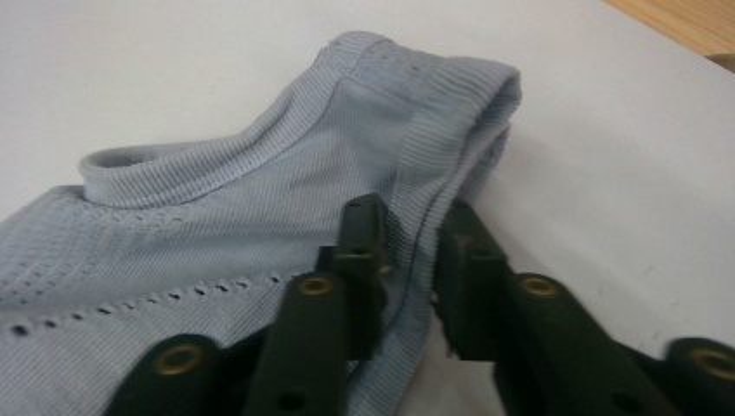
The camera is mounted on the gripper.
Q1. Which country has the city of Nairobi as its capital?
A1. Nairobi is the capital of Kenya.

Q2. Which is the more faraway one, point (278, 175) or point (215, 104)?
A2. point (215, 104)

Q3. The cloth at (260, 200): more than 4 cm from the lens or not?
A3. Yes

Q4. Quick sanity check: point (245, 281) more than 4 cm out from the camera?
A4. Yes

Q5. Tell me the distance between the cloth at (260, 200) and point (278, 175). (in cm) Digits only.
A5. 0.9

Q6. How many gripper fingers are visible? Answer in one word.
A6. Two

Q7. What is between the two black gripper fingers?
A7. Part of a knitted garment

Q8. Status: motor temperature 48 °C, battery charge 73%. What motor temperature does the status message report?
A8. The motor temperature is reported as 48 °C.

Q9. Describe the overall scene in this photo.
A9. A light blue-grey knitted garment with ribbed edges and rows of small holes lies on a white surface. A black two-fingered gripper reaches in from the bottom, with its fingers on either side of the garment's edge. A bit of wood-coloured surface shows in the top right corner.

